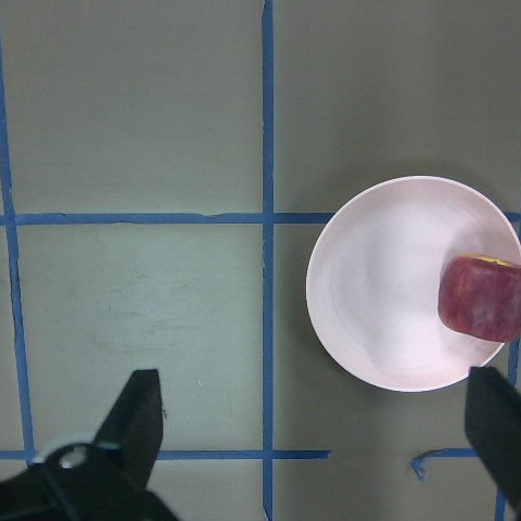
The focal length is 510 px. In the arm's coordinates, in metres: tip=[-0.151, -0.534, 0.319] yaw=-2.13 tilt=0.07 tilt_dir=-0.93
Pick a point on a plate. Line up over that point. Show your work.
Plate: at (381, 254)
Where the gripper would land: (287, 253)
Gap right in the picture ~ 0.086 m
Gap up in the picture ~ -0.002 m
Picture right, in the arm's axes = (cos(yaw), sin(yaw)) = (cos(-2.13), sin(-2.13)) = (-0.531, -0.848)
Picture up, in the arm's axes = (-sin(yaw), cos(yaw)) = (0.848, -0.531)
Move = gap right * picture right + gap up * picture up = 0.086 * (-0.531, -0.848) + (-0.002) * (0.848, -0.531) = (-0.047, -0.072) m
Goal = tip + move = (-0.151, -0.534) + (-0.047, -0.072) = (-0.198, -0.606) m
Length of the move = sqrt((-0.047)**2 + (-0.072)**2) = 0.086 m
Already lined up (within 0.02 m)? 0.086 >= 0.02, so no
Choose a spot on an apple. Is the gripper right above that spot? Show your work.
Apple: at (485, 292)
Where the gripper would land: (287, 253)
Gap right in the picture ~ 0.157 m
Gap up in the picture ~ -0.026 m
Picture right, in the arm's axes = (cos(yaw), sin(yaw)) = (cos(-2.13), sin(-2.13)) = (-0.531, -0.848)
Picture up, in the arm's axes = (-sin(yaw), cos(yaw)) = (0.848, -0.531)
Move = gap right * picture right + gap up * picture up = 0.157 * (-0.531, -0.848) + (-0.026) * (0.848, -0.531) = (-0.105, -0.119) m
Goal = tip + move = (-0.151, -0.534) + (-0.105, -0.119) = (-0.256, -0.653) m
Length of the move = sqrt((-0.105)**2 + (-0.119)**2) = 0.159 m
Lined up (within 0.02 m)? 0.159 >= 0.02, so no
